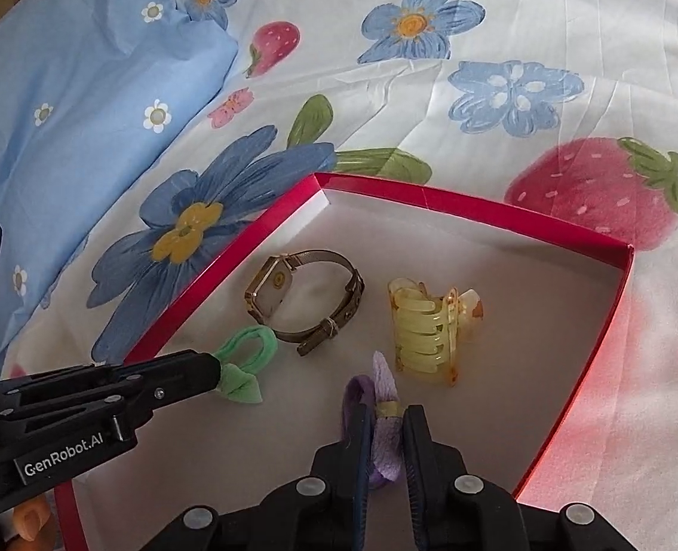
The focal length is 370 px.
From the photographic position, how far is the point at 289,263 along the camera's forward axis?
218 mm

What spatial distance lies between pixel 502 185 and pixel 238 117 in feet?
1.13

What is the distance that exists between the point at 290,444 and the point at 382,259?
10.9 cm

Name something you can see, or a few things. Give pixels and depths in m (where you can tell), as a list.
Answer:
- purple hair tie (383,418)
- green hair tie (247,363)
- blue pillow (61,101)
- gold watch (306,303): 0.206 m
- red-rimmed box (523,358): 0.128 m

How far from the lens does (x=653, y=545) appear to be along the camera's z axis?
0.195 feet

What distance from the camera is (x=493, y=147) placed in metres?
0.23

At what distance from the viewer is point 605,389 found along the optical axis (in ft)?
0.35

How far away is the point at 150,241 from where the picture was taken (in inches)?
13.30

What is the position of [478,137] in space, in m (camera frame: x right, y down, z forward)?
(0.100, -0.105, 0.245)

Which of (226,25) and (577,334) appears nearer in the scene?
(577,334)

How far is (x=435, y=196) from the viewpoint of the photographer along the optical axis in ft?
0.62

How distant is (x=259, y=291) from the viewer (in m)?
0.20

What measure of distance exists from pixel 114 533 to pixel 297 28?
22.49 inches

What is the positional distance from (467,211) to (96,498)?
0.28 m

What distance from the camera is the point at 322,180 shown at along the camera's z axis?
0.26m

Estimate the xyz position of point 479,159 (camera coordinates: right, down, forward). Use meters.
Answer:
(0.095, -0.082, 0.232)

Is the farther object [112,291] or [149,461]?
[112,291]
